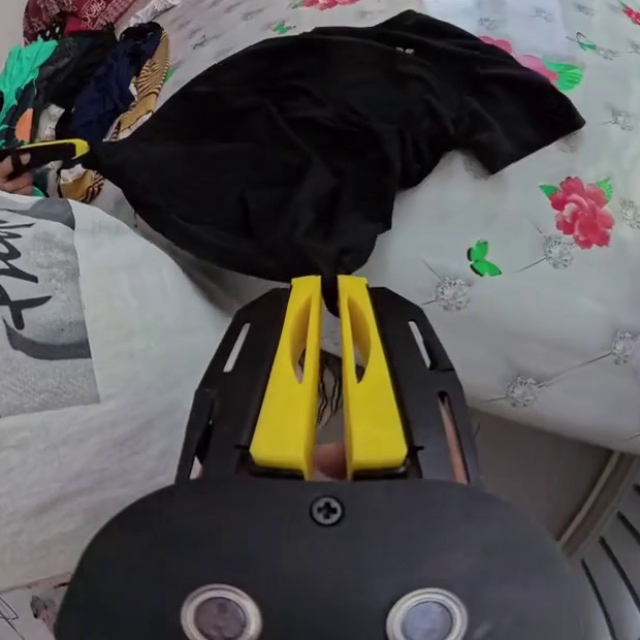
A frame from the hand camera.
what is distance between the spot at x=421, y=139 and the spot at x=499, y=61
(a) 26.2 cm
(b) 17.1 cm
b

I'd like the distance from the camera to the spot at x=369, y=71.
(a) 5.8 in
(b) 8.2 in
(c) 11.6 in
c

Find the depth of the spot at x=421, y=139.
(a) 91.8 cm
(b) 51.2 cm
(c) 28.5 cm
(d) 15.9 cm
c

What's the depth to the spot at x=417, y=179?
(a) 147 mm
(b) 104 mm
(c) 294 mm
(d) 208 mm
c

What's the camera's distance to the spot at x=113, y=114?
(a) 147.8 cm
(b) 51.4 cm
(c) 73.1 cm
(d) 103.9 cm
b

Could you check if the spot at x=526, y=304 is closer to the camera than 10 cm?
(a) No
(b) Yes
a

